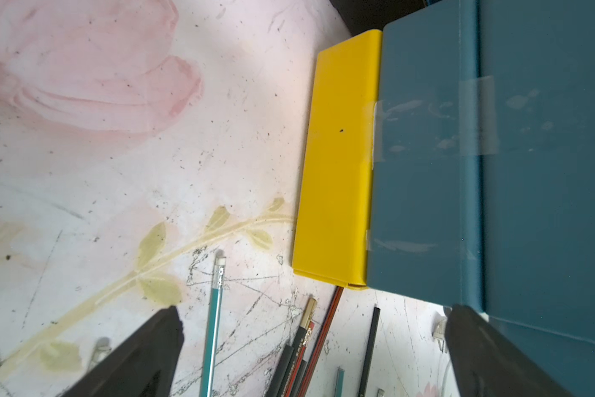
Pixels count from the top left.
Current distance from fingertips to the black pencil at (x=375, y=318)? -> 30.5cm
Determine how far the end effector tips are from the yellow lowest drawer at (x=330, y=257). -> 12.7cm
